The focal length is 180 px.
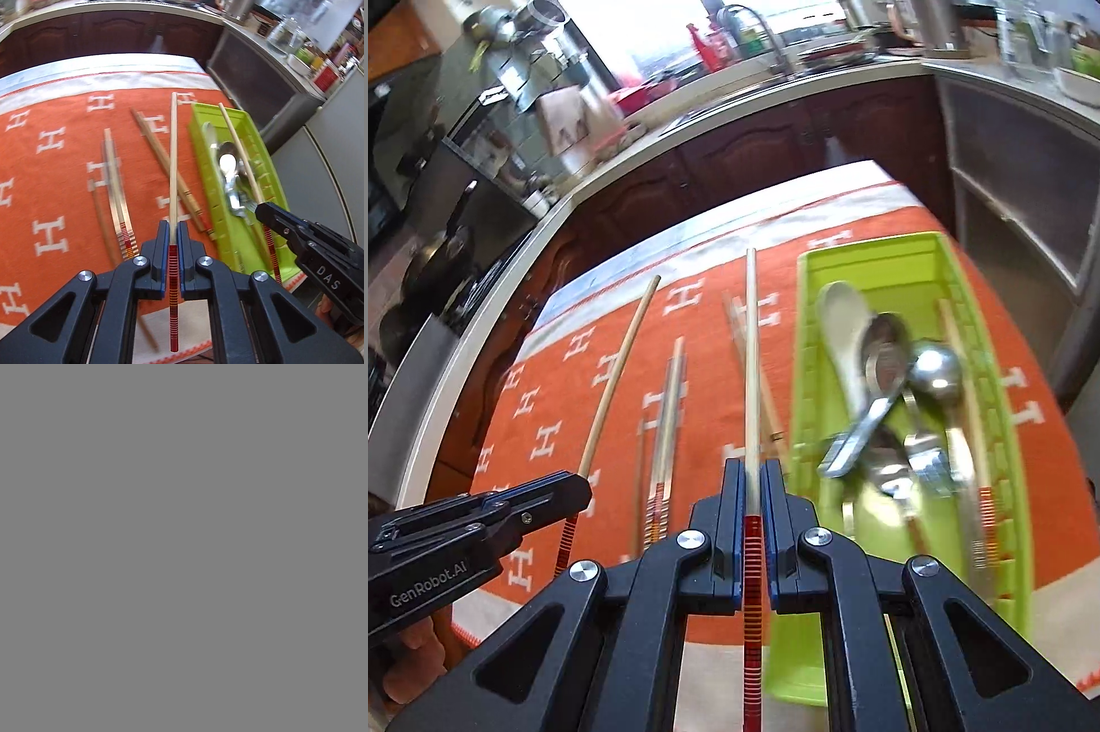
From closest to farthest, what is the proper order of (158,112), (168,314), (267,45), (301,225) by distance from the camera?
(301,225), (168,314), (158,112), (267,45)

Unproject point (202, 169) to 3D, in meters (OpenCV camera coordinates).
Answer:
(0.032, -0.019, 0.270)

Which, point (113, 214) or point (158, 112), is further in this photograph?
point (158, 112)

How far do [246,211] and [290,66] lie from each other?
0.672m

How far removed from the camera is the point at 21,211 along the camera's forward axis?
0.548 ft

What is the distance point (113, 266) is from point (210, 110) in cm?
28.7

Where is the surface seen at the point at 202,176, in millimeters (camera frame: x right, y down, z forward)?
(31, -8, 274)

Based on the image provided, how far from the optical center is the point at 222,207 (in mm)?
215

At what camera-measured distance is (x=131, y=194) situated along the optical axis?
0.230 m

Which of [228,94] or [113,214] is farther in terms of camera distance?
[228,94]

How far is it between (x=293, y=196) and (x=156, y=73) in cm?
66.5

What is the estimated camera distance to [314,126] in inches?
19.53

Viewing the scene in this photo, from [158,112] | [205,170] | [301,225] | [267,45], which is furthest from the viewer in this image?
[267,45]

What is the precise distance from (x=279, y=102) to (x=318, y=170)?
0.308 metres

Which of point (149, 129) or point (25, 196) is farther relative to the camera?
point (149, 129)

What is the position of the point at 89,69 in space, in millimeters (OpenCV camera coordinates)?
(-217, -266, 323)

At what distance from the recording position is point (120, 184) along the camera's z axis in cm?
22.9

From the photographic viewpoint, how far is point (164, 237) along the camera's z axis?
0.100m

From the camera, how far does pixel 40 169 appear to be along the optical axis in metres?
0.200

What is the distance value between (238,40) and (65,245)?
1.015m

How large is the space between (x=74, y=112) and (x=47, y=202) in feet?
0.555

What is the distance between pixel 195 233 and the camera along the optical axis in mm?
232

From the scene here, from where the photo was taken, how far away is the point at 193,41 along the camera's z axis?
2.538ft
